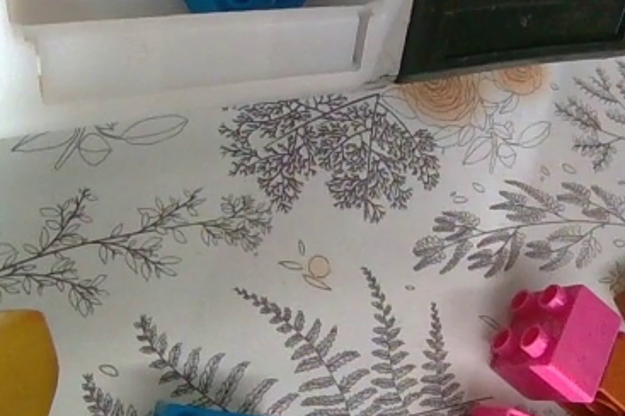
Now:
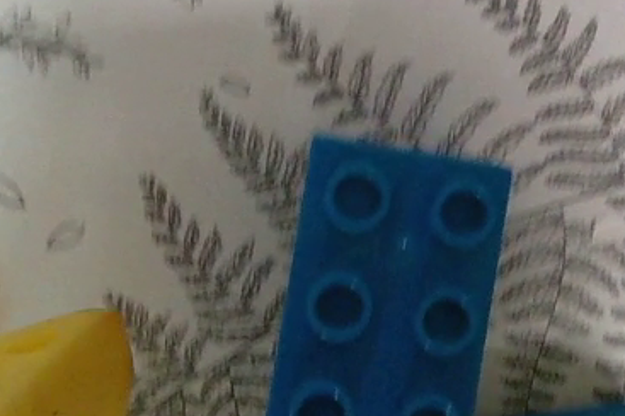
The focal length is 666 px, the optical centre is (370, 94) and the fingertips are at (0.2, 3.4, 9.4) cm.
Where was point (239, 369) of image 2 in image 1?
out of view
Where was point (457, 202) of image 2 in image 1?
out of view
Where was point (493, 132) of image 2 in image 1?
[273, 398]
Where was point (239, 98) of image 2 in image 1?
[110, 379]
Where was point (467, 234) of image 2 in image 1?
out of view
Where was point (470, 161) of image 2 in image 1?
out of view
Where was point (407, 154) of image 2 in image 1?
[220, 414]
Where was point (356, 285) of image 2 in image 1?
out of view
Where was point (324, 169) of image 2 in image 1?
out of view
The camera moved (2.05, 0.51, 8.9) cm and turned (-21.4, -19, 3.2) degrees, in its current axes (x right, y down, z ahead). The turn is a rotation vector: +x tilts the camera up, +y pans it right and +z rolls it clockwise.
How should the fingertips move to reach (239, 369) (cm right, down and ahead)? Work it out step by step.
Same point in image 1: out of view, so can't triangulate
Depth by eye ≈ 11.7 cm
Right of the camera = (x − centre x) × depth / focal length = (239 − 370) × 11.7 / 666 = -2.3 cm
Down from the camera = (y − centre y) × depth / focal length = (369 − 94) × 11.7 / 666 = 4.8 cm
From the fingertips = (right, down, depth) − fingertips = (-2.3, 4.8, 11.7) − (0.2, 3.4, 9.4) = (-2.5, 1.4, 2.3) cm
If I closed now, would that point be between the fingertips? no
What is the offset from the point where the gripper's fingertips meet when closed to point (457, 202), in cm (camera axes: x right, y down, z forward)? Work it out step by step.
Same point in image 1: out of view, so can't triangulate
Depth by eye ≈ 10.1 cm
Right of the camera = (x − centre x) × depth / focal length = (457 − 370) × 10.1 / 666 = 1.3 cm
Down from the camera = (y − centre y) × depth / focal length = (202 − 94) × 10.1 / 666 = 1.6 cm
From the fingertips = (right, down, depth) − fingertips = (1.3, 1.6, 10.1) − (0.2, 3.4, 9.4) = (1.1, -1.8, 0.7) cm
If I closed now, would that point be between the fingertips? maybe
